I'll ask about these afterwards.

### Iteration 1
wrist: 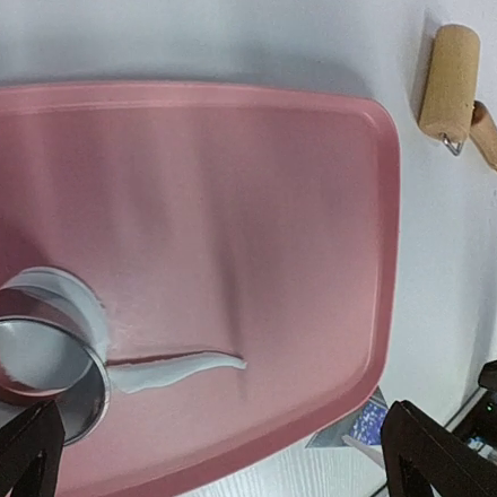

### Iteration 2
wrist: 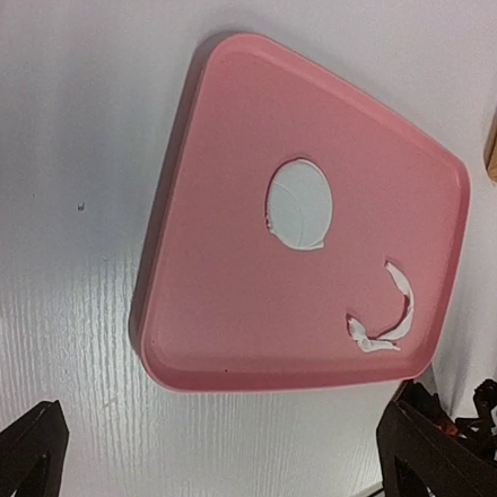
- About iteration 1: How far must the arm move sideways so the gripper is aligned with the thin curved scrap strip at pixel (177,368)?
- 0.025 meters to the left
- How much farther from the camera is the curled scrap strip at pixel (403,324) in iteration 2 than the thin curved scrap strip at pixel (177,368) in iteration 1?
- 0.138 meters
